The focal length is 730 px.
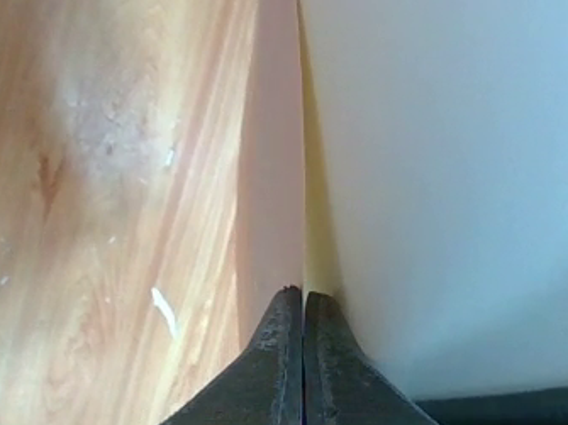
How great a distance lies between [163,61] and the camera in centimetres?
30.3

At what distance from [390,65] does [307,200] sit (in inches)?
1.08

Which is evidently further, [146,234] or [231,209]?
[231,209]

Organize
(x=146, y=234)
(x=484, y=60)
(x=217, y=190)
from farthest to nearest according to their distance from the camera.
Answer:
(x=217, y=190) > (x=146, y=234) > (x=484, y=60)

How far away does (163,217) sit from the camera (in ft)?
1.057

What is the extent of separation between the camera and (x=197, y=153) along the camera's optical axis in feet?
1.108

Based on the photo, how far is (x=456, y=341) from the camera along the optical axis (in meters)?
0.111

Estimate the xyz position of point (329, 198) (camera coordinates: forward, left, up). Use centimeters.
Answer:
(11.4, -0.7, 0.2)

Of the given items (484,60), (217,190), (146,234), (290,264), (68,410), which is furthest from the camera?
(217,190)

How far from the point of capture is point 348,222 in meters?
0.112

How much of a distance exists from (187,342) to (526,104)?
28.2 centimetres

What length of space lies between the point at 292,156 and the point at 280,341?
31mm

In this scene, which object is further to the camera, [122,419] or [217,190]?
[217,190]

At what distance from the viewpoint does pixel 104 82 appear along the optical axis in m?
0.274

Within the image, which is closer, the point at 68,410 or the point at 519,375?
the point at 519,375

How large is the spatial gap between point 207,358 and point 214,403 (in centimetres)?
29.6

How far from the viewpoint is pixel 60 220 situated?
266 mm

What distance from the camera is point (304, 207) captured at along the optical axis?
12.1 cm

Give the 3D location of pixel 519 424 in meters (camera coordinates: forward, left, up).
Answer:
(0.099, -0.032, -0.029)

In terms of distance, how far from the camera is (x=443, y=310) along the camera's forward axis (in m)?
0.110

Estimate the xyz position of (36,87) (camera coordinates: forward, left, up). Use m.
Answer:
(0.245, 0.082, 0.041)

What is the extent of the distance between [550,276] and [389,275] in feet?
0.078

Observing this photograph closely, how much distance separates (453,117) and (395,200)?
15mm
